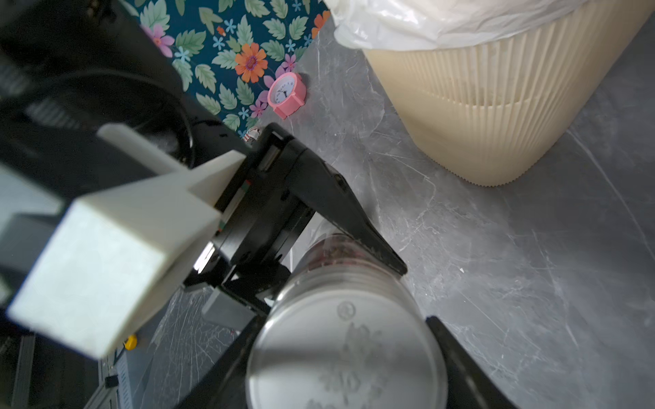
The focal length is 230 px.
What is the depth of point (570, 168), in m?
0.306
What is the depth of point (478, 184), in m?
0.348
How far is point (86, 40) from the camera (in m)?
0.093
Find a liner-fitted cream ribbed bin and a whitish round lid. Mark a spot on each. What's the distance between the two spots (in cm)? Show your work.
Liner-fitted cream ribbed bin: at (488, 103), depth ≈ 18.2 cm
Whitish round lid: at (344, 350), depth ≈ 7.0 cm
Difference across the image ≈ 16.4 cm
Depth difference = 18.2 - 7.0 = 11.2 cm
Total distance = sqrt(difference across the image^2 + depth difference^2) = sqrt(16.4^2 + 11.2^2) = 19.9 cm
